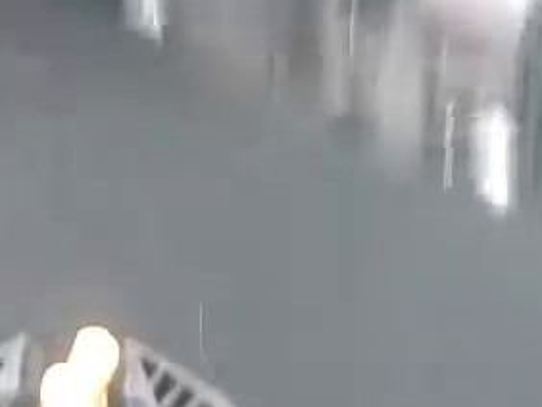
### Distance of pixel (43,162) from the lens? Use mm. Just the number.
442

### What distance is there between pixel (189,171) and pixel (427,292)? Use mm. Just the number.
137

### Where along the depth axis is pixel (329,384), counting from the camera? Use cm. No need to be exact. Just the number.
41

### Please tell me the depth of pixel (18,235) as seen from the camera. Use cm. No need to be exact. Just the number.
41

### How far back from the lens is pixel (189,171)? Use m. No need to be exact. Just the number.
0.47

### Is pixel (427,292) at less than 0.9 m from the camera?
Yes.

